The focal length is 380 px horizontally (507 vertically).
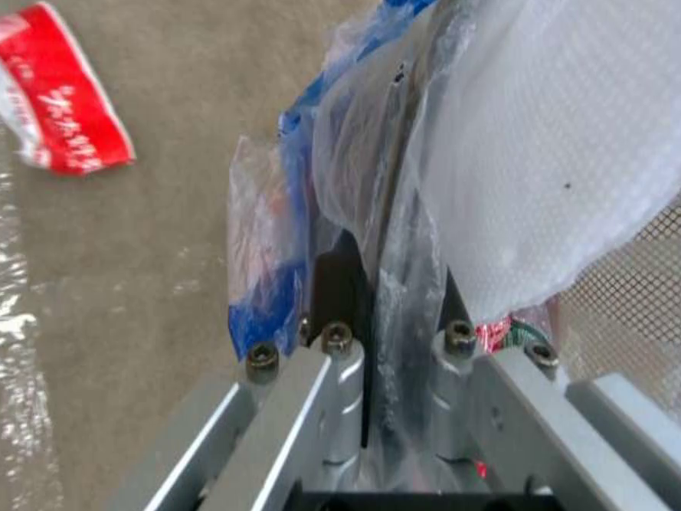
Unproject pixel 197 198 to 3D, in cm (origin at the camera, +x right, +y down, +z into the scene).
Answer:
(-18.4, -5.5, 48.1)

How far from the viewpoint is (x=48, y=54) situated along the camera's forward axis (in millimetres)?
405

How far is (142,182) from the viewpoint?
45.6 centimetres

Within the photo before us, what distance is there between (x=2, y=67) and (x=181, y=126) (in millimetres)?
174

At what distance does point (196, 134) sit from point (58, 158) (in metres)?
0.152

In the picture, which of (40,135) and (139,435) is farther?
(139,435)

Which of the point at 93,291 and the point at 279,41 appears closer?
the point at 93,291

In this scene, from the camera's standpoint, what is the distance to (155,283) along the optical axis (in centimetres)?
45.6

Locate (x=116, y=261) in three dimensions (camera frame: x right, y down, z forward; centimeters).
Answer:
(-26.5, 0.5, 44.1)

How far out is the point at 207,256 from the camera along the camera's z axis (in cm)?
48.1

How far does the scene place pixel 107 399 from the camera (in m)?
0.429

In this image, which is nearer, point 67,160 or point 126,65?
point 67,160

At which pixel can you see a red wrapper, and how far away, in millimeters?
[57,119], 398 millimeters

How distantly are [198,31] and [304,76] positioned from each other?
0.150 meters

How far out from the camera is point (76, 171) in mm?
398

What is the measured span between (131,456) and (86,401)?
0.224 ft

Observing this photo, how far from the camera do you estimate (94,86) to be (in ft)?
1.404

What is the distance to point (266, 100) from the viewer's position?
0.527 meters
